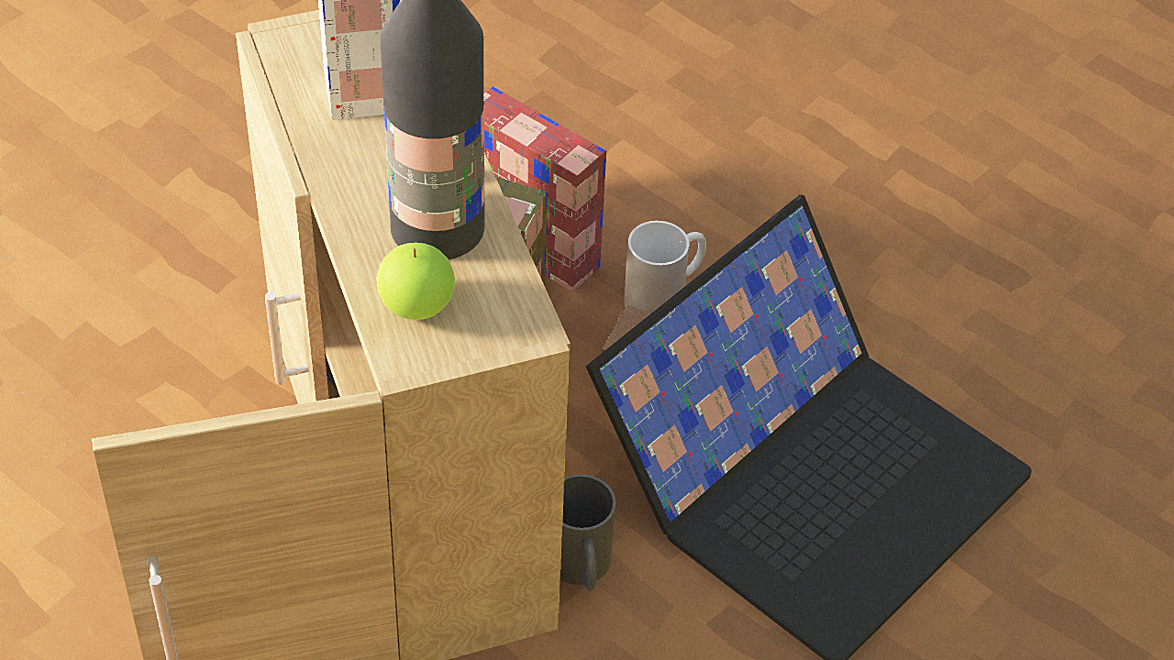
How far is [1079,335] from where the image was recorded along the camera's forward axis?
2.48 m

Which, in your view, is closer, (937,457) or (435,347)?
(435,347)

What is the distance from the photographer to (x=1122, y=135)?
2710 mm

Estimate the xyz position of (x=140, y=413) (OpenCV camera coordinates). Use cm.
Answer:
(-50.7, 9.5, 235.2)

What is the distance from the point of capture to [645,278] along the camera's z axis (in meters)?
2.41

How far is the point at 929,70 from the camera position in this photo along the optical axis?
2.78 m

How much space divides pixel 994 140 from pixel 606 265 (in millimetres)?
560

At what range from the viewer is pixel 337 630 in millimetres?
2041

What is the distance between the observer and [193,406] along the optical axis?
236.1cm

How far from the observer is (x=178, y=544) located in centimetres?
187.4

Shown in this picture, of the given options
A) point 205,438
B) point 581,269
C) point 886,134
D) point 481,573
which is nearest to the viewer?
point 205,438

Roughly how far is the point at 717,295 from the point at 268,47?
55.9 cm

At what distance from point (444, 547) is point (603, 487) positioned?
0.811ft

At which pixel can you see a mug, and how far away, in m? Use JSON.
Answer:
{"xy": [589, 543], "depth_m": 2.148}

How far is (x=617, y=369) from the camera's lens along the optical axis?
219.2 cm

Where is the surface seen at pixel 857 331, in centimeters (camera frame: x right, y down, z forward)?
(31.5, 0.2, 241.4)

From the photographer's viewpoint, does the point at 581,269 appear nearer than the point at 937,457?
No

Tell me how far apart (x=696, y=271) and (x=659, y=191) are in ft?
0.47
